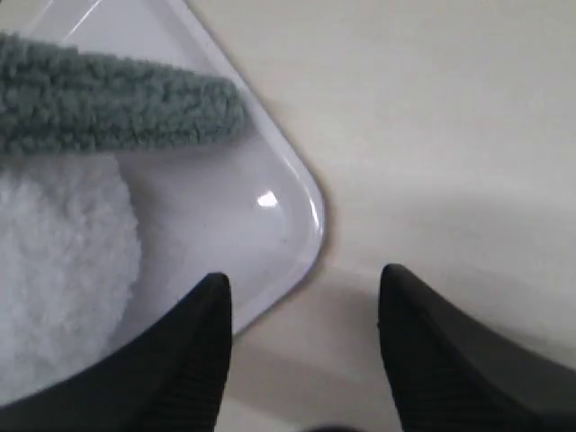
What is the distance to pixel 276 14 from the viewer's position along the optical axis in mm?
204

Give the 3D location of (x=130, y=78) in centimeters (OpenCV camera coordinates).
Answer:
(-5.3, -4.0, 15.1)

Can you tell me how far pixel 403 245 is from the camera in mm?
178

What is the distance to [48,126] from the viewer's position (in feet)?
0.423

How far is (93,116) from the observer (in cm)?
13.9

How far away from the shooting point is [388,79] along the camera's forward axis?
185 millimetres

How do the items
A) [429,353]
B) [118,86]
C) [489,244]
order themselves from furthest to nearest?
[489,244] > [118,86] > [429,353]

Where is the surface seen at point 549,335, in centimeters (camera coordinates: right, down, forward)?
(9.4, 4.9, 16.0)

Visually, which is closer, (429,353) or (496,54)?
(429,353)

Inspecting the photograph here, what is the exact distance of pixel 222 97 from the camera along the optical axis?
0.580 feet

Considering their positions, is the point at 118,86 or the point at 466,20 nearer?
the point at 118,86

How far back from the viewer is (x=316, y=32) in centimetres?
19.7

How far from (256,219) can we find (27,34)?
17.3cm

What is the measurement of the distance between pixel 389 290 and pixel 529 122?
10.3cm

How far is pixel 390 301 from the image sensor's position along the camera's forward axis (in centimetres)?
10.6

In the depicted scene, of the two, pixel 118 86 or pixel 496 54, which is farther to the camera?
pixel 496 54

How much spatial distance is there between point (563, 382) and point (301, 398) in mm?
142

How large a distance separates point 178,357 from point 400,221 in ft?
0.406

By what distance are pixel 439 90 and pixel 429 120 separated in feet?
0.041

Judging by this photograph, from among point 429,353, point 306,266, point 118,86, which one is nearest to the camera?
point 429,353

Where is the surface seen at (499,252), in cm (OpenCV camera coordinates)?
(7.9, 2.0, 16.7)

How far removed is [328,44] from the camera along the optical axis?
195 millimetres

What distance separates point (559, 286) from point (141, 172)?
185 millimetres
